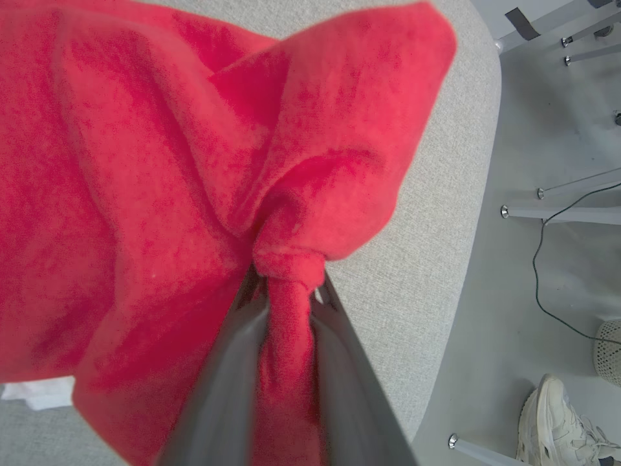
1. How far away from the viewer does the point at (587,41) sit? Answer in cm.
151.9
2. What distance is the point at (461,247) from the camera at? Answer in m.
0.291
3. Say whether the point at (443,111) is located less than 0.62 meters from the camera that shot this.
Yes
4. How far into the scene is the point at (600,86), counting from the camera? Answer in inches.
58.3
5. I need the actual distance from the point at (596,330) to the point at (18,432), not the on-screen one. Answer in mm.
1696
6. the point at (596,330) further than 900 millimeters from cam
Yes
